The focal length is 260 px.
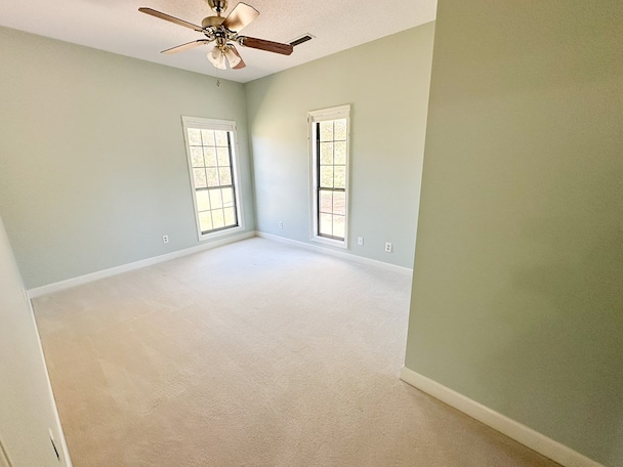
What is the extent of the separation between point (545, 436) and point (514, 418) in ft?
0.43

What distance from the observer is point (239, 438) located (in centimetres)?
146

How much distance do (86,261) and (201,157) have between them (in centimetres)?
220

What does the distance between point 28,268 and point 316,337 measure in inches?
131

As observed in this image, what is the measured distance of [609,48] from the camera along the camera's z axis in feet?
3.17

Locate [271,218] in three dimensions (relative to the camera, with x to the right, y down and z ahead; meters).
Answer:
(-0.78, -0.29, 5.02)

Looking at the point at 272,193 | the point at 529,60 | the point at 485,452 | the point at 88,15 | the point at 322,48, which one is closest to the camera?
the point at 529,60

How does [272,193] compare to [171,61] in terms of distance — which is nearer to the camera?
[171,61]

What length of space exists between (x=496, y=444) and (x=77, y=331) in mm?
3314

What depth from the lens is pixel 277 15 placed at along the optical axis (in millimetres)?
2465

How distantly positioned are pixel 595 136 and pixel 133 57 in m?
4.59

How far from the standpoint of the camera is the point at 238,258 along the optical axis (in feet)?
13.6

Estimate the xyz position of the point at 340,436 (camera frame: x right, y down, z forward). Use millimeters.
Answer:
(162, 1130, 1465)

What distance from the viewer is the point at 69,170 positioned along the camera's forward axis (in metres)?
3.09

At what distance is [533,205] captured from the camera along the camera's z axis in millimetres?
1195

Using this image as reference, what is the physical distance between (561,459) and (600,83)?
174cm

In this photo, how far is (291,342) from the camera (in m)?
2.24

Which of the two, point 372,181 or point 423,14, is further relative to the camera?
point 372,181

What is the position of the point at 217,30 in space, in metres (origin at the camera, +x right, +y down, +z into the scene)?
(-0.78, -1.70, 2.16)

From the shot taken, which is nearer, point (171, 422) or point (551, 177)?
point (551, 177)

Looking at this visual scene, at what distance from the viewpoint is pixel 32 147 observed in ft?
9.29

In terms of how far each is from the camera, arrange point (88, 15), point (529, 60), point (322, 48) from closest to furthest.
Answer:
point (529, 60) < point (88, 15) < point (322, 48)

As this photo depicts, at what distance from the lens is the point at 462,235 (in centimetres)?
140
